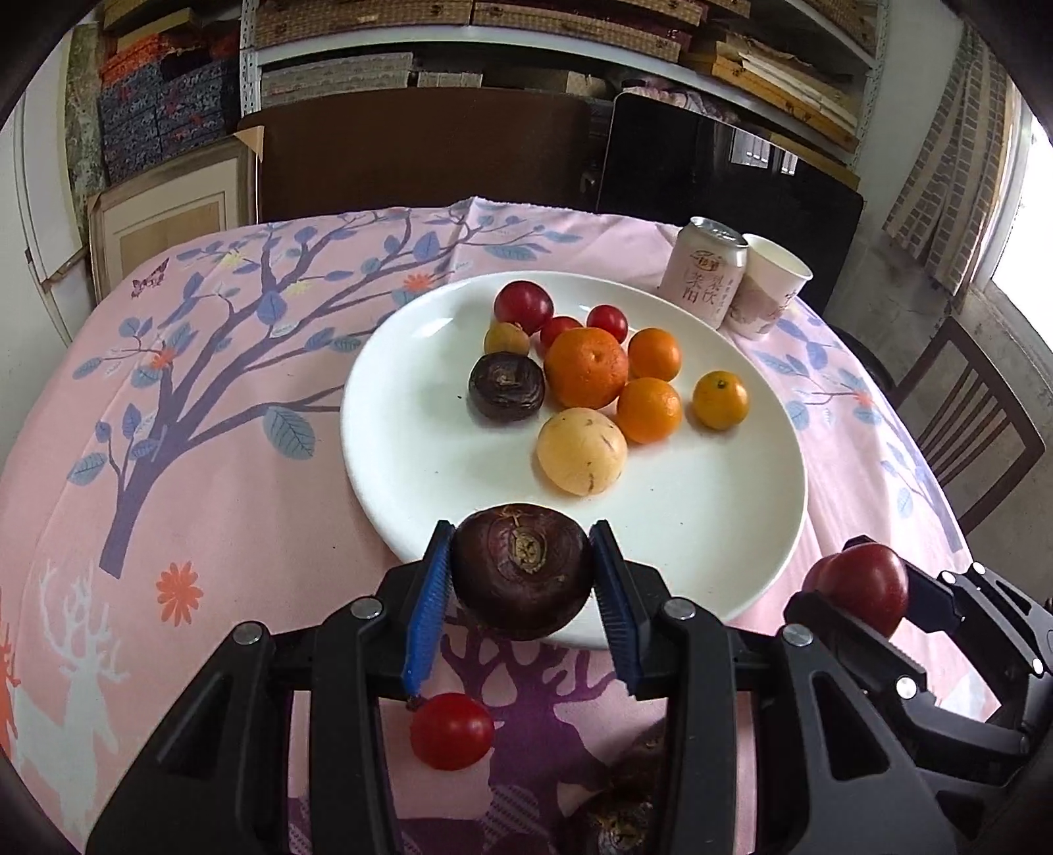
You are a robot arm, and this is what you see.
The dark purple fruit at (520,562) sits, compared with the white plate at (699,506), to the left in the photo.
Pushing the yellow-brown round fruit at (583,449) to the dark purple fruit at (520,562) moves it, in depth from the camera, closer
the white plate at (699,506) is the destination; in depth from the camera, the dark purple fruit at (520,562) goes farther
